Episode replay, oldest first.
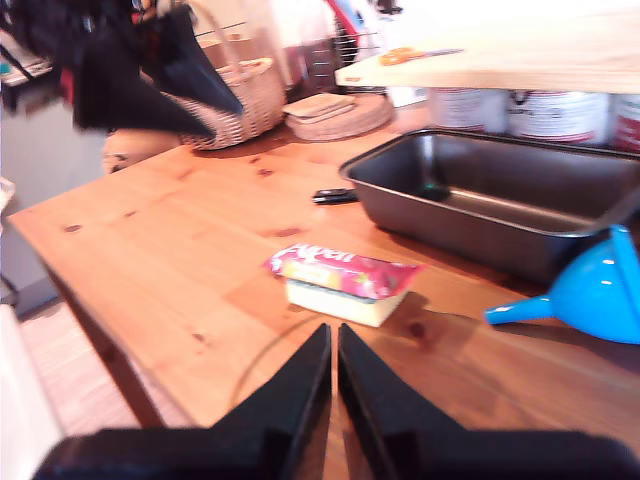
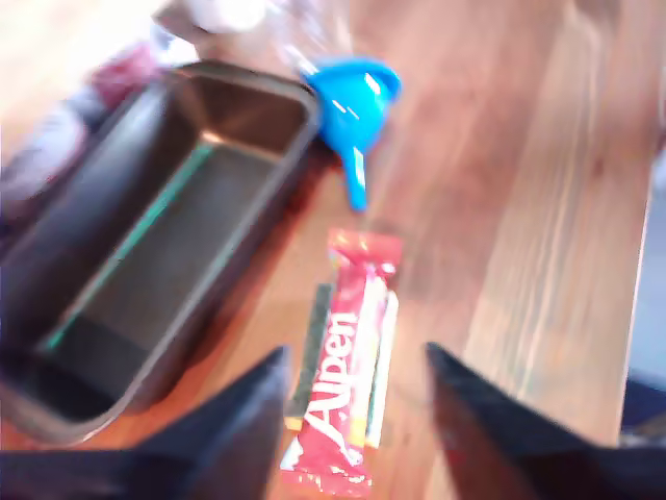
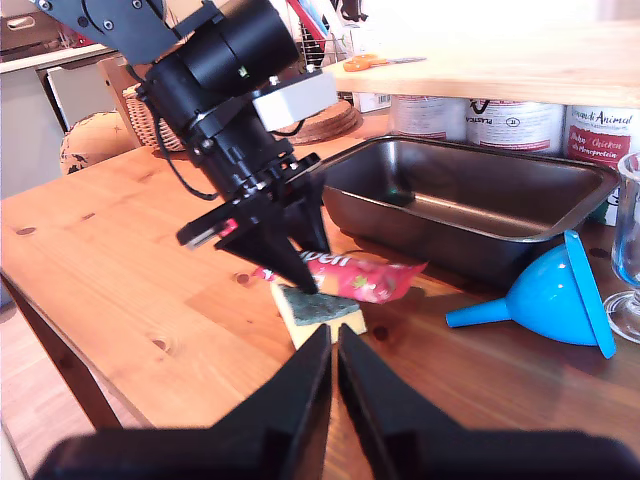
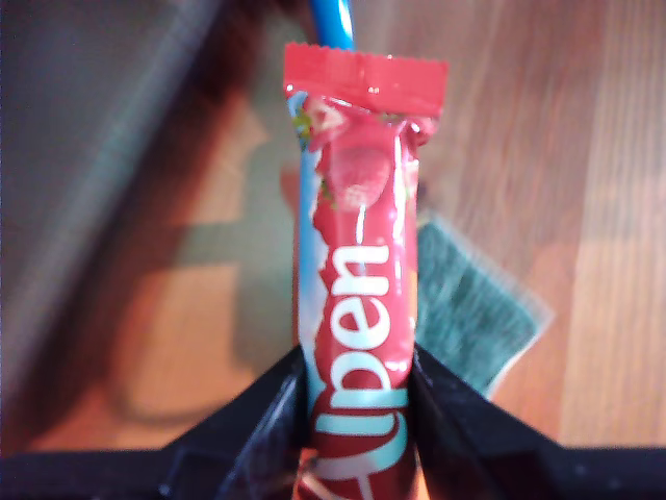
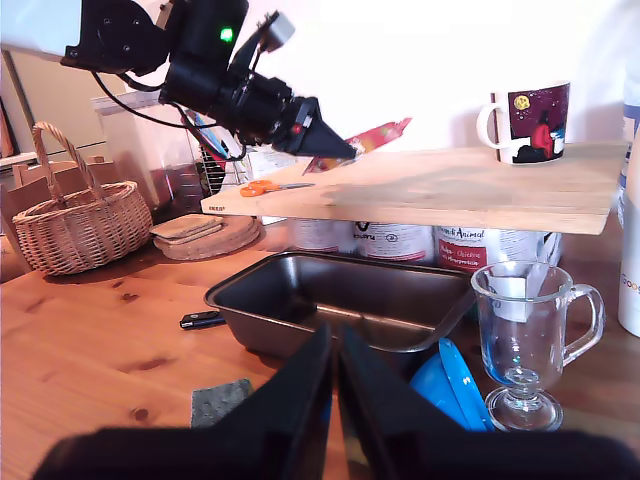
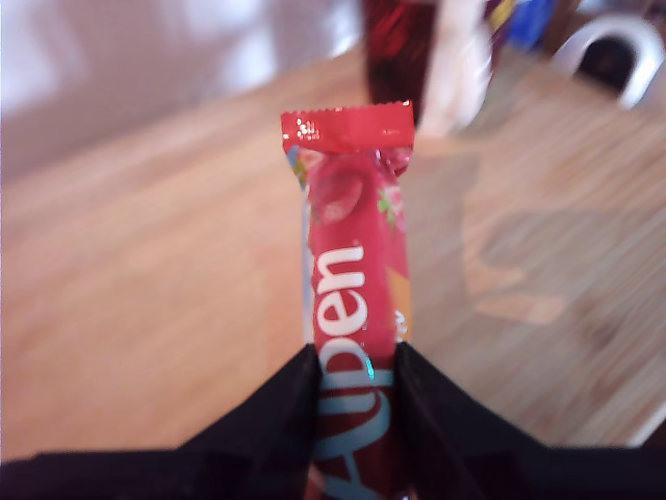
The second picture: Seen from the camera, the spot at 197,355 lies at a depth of 330 mm.
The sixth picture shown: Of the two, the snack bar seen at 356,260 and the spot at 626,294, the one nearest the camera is the snack bar seen at 356,260.
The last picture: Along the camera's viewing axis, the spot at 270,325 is 204 mm out.
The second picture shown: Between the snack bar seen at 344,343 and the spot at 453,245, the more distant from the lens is the spot at 453,245.
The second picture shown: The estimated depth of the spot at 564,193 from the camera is 347 mm.
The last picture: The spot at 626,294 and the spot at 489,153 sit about 106 mm from each other.
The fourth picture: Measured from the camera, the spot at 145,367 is 161 mm away.
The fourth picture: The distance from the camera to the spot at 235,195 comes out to 175 mm.
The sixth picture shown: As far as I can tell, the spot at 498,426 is 86 mm from the camera.
